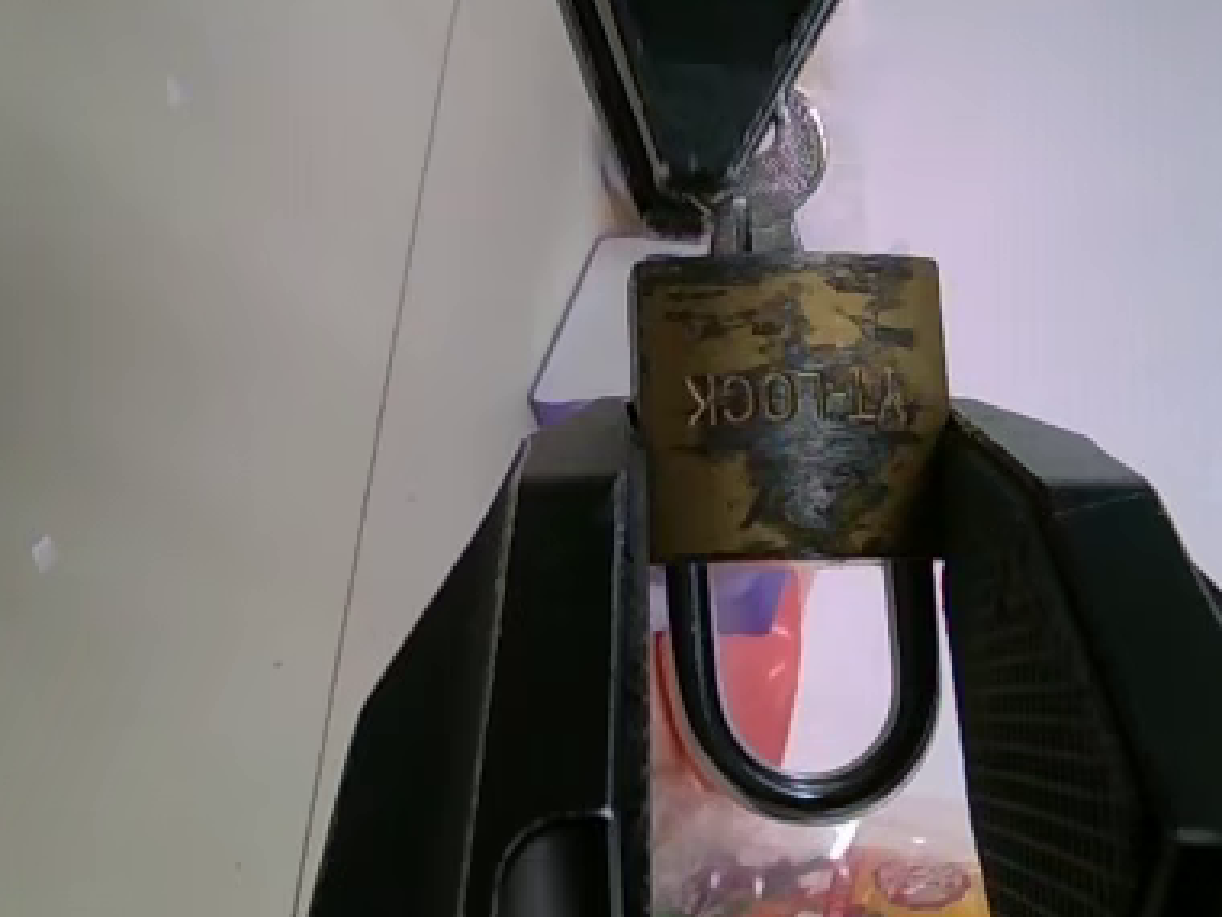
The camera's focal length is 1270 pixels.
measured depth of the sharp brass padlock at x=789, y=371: 9.7 cm.
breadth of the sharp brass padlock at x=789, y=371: 2.4 cm.
